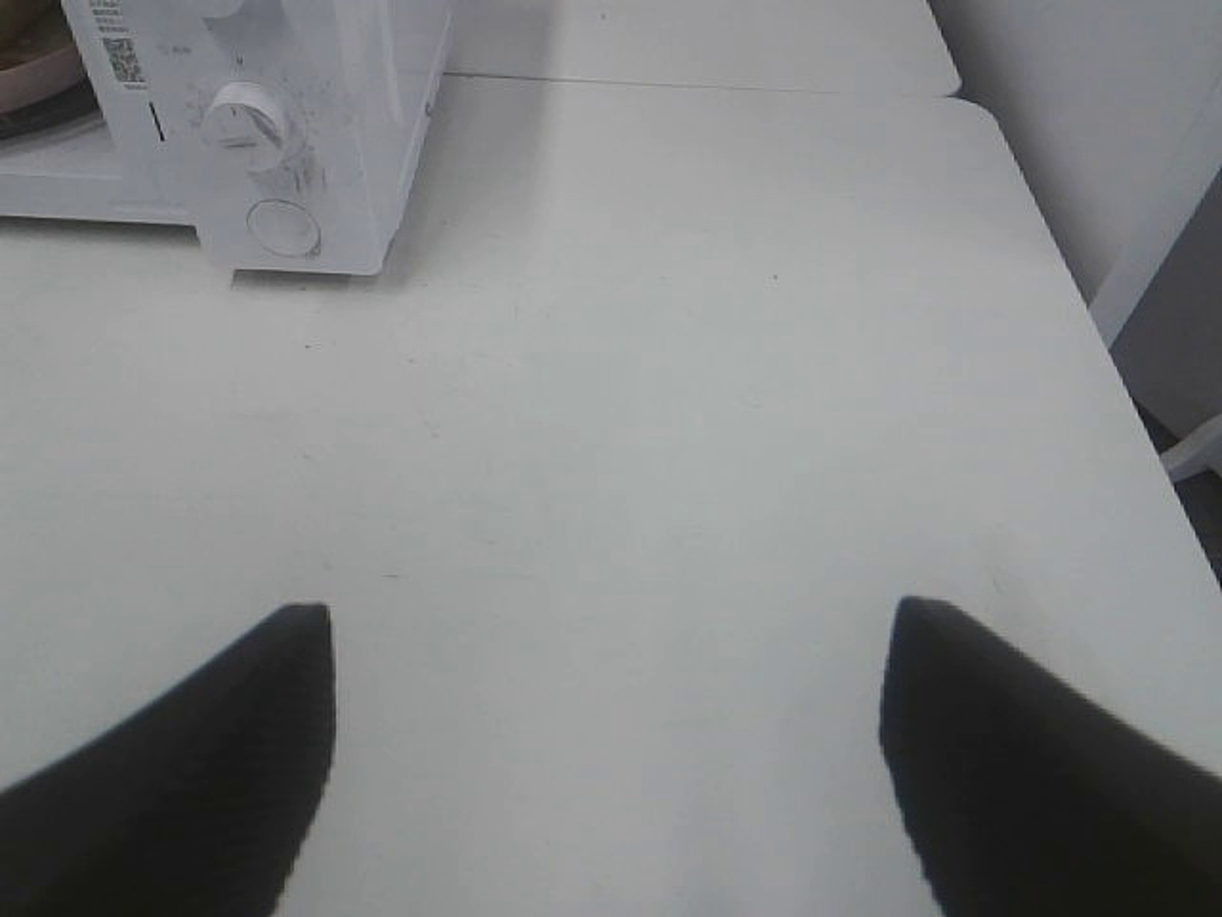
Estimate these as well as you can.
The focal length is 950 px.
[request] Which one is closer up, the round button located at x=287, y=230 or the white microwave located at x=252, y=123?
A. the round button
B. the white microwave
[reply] B
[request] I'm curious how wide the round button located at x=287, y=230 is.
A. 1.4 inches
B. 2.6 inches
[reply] A
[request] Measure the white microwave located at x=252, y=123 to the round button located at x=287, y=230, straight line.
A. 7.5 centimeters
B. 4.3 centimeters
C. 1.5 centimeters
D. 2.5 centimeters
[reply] A
